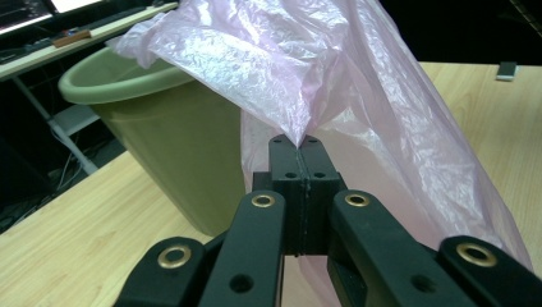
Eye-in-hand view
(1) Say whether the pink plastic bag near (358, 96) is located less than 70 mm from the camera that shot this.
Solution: No.
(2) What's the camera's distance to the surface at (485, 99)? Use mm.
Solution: 395 mm.
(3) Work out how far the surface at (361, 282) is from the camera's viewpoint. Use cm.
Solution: 7.0 cm.
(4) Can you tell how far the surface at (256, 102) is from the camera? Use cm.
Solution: 12.8 cm.
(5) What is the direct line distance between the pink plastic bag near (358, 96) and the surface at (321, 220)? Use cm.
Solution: 8.1 cm.
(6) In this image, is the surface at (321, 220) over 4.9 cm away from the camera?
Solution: Yes.
